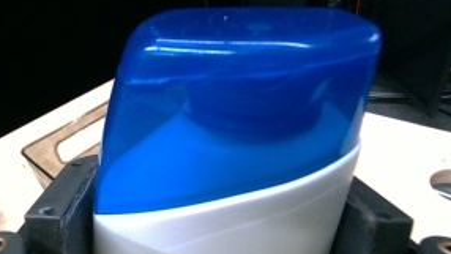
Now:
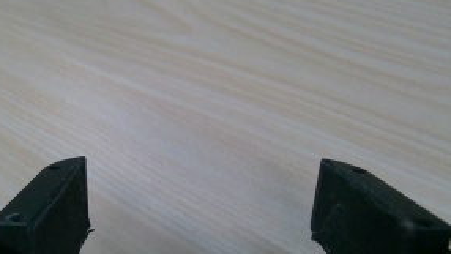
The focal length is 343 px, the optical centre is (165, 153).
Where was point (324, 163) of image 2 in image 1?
on the gripper
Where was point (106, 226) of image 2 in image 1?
out of view
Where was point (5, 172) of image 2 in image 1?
out of view
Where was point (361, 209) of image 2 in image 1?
on the gripper
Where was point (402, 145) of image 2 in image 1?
out of view
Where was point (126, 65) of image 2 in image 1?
out of view
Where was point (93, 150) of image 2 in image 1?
out of view
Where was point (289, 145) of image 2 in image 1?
out of view
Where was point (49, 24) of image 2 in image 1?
out of view
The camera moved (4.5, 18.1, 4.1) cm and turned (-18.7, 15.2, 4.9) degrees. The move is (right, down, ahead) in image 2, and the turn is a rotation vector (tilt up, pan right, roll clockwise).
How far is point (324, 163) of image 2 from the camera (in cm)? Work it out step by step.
Match in image 1: it moves with the camera, so can't triangulate
Depth: about 9.2 cm
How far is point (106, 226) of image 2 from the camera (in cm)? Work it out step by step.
Match in image 1: out of view, so can't triangulate
Depth: about 13.0 cm
